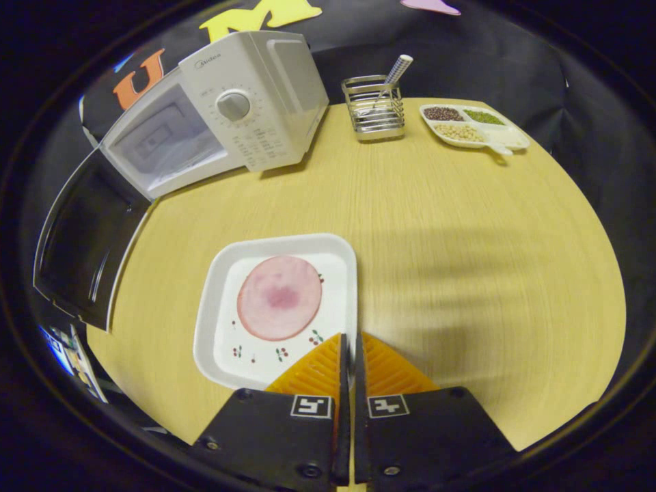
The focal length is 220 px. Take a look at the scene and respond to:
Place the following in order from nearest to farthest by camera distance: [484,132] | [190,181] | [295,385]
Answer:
[295,385], [484,132], [190,181]

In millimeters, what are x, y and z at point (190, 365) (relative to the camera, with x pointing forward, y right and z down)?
(165, -151, 142)

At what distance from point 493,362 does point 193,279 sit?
0.314m

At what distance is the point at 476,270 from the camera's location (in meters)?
0.144

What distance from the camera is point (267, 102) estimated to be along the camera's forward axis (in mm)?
181

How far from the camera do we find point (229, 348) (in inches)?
6.44

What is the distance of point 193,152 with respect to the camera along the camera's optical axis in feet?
0.979

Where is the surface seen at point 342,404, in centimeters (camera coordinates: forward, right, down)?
(6.9, 0.4, 7.6)

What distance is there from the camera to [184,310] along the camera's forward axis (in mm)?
206

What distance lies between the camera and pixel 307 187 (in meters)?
0.253

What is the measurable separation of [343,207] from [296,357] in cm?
16.4

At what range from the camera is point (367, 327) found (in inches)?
5.81

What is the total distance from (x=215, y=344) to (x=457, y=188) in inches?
11.83

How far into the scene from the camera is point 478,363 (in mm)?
105

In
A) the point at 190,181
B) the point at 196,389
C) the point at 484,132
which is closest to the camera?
the point at 196,389

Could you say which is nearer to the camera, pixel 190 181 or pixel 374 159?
pixel 374 159

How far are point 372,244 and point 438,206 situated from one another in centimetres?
7.9

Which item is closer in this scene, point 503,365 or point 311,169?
point 503,365

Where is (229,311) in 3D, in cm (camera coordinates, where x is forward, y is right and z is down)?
(18.5, -9.6, 7.1)

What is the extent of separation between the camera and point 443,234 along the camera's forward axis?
17.0 cm

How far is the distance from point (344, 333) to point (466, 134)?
0.305 m

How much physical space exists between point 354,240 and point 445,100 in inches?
17.10

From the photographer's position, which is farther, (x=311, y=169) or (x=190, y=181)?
(x=190, y=181)
